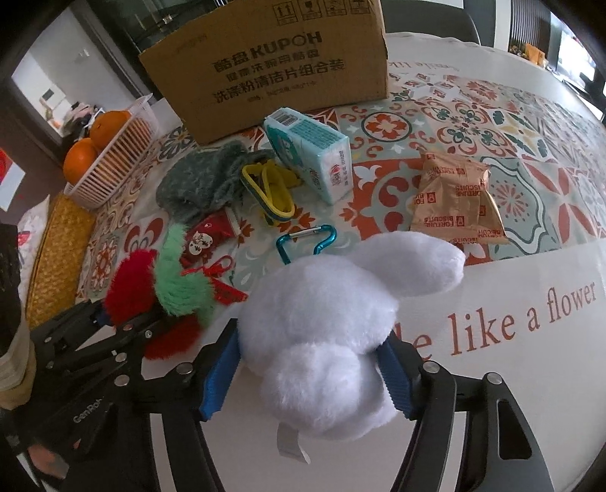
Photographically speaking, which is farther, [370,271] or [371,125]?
[371,125]

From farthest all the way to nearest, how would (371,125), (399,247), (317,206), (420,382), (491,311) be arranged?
(371,125) > (317,206) > (491,311) > (399,247) > (420,382)

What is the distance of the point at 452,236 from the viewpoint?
128mm

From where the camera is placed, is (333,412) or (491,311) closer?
(333,412)

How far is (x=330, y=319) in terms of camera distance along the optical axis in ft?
0.27

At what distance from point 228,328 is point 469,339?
0.456ft

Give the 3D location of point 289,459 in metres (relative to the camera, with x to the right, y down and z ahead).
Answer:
(-0.011, 0.128, 0.109)

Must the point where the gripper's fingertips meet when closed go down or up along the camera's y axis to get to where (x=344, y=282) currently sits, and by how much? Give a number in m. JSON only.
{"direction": "up", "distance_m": 0.028}

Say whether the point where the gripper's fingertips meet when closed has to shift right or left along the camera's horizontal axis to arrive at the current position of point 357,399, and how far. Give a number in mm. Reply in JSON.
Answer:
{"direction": "right", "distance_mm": 18}

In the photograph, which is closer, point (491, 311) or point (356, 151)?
point (491, 311)

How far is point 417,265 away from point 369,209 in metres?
0.08

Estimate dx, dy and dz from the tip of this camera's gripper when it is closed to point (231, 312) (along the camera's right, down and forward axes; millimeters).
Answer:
(-55, 0, 28)

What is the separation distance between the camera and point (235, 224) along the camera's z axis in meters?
0.18

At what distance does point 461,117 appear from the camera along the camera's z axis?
178mm

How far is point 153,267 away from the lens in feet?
0.40

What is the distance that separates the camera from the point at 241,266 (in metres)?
0.17

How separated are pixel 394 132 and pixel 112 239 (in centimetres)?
37.0

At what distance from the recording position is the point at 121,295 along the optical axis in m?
0.12

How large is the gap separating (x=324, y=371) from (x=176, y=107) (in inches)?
10.82

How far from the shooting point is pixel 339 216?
0.17 m

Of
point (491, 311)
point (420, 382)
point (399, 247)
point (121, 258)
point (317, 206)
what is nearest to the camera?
point (420, 382)

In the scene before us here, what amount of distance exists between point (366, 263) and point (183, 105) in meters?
0.25

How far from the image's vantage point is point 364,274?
0.310 ft

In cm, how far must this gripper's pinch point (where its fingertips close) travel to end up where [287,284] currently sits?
4.5

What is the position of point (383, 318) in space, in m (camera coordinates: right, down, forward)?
(0.031, 0.023, 0.088)

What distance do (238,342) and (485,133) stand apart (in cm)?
28.7

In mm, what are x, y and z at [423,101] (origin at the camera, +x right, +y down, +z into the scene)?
(135, -184, 198)
